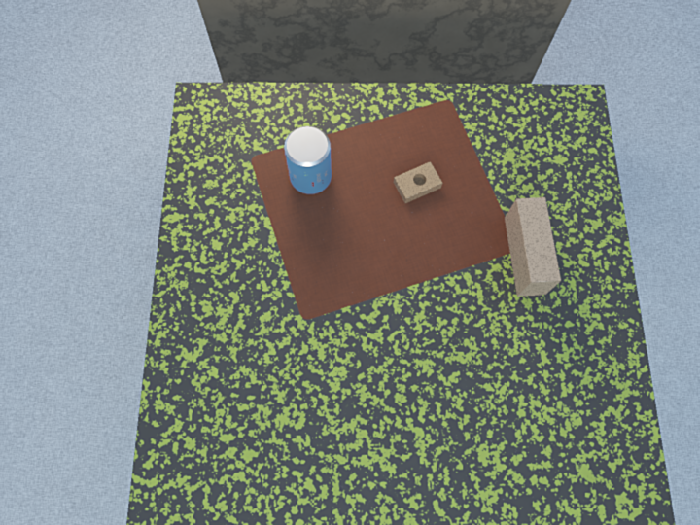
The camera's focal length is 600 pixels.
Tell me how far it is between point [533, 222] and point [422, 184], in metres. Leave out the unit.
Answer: 0.208
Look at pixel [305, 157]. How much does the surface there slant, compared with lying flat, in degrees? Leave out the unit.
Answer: 0
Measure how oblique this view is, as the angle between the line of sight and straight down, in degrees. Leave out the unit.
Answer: 19
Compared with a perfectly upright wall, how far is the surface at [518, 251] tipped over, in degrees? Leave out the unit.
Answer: 0
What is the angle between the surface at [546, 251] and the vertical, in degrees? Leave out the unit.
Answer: 90
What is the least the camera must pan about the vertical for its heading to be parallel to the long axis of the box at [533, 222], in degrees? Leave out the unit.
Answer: 5
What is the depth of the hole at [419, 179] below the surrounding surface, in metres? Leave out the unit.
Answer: 0.014
